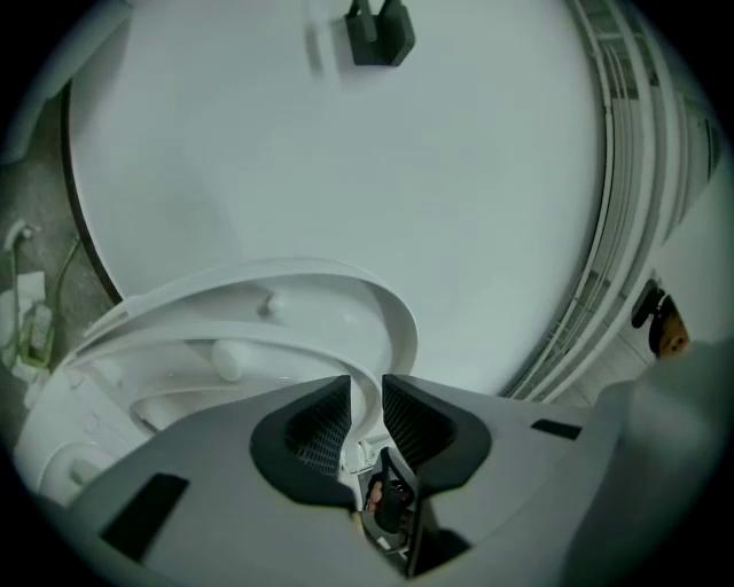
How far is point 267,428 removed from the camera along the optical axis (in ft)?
0.163

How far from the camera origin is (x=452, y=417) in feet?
0.182
